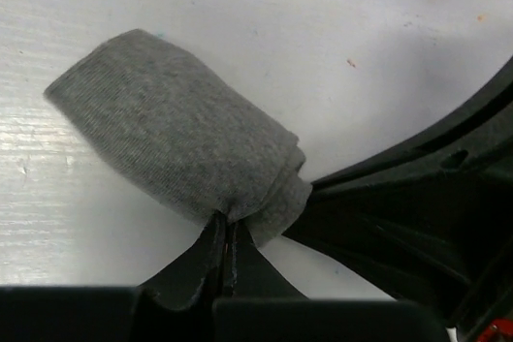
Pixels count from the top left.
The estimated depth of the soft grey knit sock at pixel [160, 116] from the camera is 13.9 centimetres.
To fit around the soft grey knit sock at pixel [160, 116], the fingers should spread 5.3 centimetres.
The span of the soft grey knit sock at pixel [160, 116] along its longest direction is 10.4 centimetres.
